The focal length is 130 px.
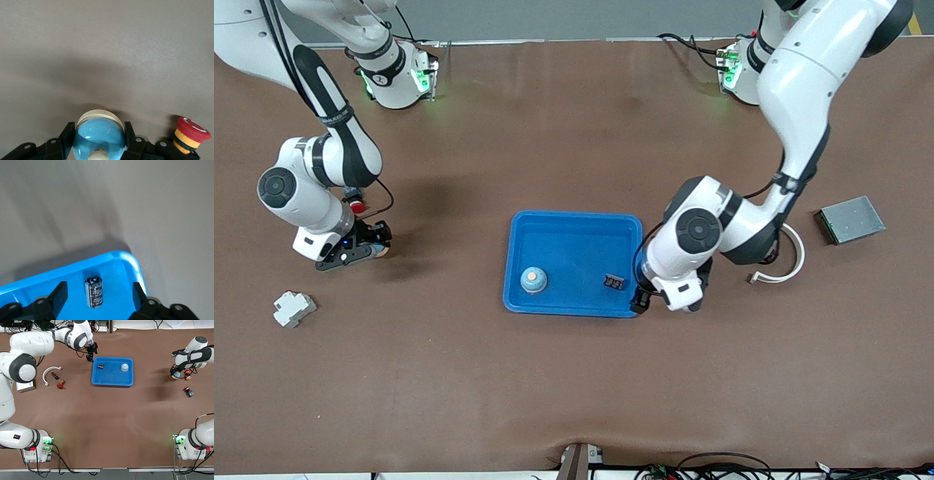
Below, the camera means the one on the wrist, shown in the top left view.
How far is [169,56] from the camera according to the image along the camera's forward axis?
0.169 meters

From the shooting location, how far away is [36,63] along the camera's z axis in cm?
17.6

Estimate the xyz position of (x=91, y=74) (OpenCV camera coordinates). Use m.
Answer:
(-0.022, -0.009, 0.175)

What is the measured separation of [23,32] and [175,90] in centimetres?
21.9

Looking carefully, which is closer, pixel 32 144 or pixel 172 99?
pixel 32 144

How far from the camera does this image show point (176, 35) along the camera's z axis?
0.165 metres

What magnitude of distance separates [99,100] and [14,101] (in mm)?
123

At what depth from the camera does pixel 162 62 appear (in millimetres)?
170

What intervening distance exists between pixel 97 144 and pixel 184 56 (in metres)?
0.152

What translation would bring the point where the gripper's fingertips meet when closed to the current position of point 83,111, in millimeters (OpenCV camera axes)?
(-23, -16, 19)

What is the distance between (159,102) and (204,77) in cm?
6.7

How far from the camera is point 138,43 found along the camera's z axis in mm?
167

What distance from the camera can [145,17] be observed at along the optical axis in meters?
0.163

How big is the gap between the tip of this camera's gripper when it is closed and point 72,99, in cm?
5.4

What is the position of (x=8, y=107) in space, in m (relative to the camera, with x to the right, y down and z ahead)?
(-0.144, 0.040, 0.186)

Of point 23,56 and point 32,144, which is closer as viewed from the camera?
point 32,144

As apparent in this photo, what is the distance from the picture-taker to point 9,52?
175 mm

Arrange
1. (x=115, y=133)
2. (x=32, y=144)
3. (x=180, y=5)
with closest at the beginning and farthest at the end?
1. (x=32, y=144)
2. (x=115, y=133)
3. (x=180, y=5)

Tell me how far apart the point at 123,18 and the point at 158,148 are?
0.149 metres

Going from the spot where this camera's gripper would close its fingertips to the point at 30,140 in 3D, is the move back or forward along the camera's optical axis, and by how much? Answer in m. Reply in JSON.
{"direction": "forward", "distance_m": 0.029}

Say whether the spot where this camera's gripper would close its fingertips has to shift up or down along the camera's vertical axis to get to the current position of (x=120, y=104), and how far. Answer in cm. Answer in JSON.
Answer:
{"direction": "up", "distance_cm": 2.6}

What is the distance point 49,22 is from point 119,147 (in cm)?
17.2

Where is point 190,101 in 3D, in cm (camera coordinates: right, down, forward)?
(11.3, 2.9, 17.7)

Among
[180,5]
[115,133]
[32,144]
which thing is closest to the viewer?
[32,144]

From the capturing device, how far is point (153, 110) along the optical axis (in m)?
0.180

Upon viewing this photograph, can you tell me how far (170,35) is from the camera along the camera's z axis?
0.165 metres

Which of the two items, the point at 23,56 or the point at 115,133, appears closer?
the point at 115,133
